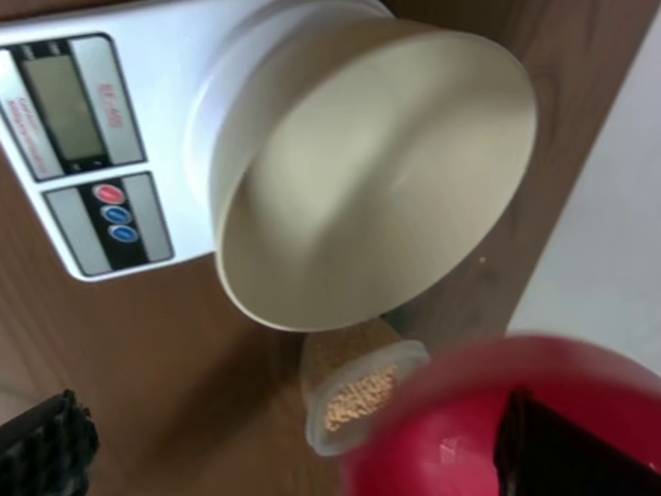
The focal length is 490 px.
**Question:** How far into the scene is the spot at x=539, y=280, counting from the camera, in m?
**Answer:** about 0.611 meters

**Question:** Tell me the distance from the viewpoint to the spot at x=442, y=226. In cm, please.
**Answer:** about 29.6 centimeters

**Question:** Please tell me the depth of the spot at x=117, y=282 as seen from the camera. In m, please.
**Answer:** about 0.320 meters

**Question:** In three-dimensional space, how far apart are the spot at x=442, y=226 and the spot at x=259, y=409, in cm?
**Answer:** about 33.4 centimeters

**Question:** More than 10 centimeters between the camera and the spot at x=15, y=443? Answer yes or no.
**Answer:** no

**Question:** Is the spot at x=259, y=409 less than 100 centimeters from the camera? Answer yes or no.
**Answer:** yes

